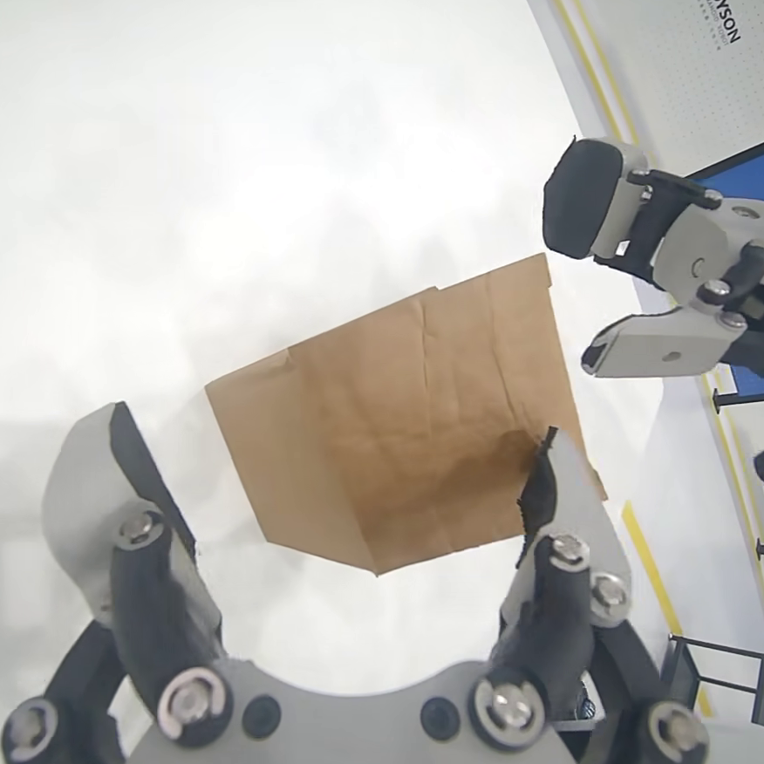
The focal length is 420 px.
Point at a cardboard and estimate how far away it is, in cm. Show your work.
Position in the image: (382, 443)
Endpoints: (372, 313), (447, 553)
Size in pixels = sqrt((447 - 372)**2 + (553 - 313)**2) = 251 px
True size ~ 7.8 cm
Distance from the camera = focal length * true size / size in pixels = 420 * 7.8 / 251 = 13.1 cm
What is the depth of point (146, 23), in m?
0.178
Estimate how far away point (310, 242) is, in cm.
22.5
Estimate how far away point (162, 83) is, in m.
0.181
